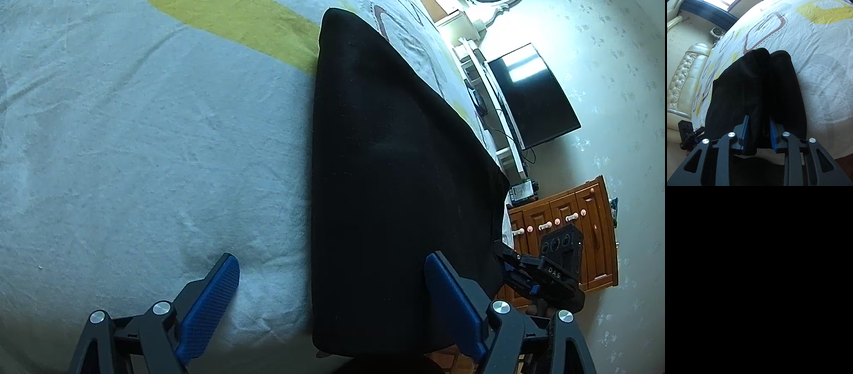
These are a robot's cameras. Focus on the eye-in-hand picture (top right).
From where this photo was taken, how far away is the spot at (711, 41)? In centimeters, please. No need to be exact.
I'd say 197 centimeters.
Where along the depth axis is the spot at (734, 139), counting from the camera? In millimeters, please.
I'd estimate 70 millimeters.
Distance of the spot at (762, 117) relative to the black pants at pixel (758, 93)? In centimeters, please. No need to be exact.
Straight line: 3 centimeters.
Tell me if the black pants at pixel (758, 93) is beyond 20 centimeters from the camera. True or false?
False
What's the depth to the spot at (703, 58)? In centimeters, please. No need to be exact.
It's roughly 137 centimeters from the lens.
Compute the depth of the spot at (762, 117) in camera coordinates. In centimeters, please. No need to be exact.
It's about 11 centimeters away.
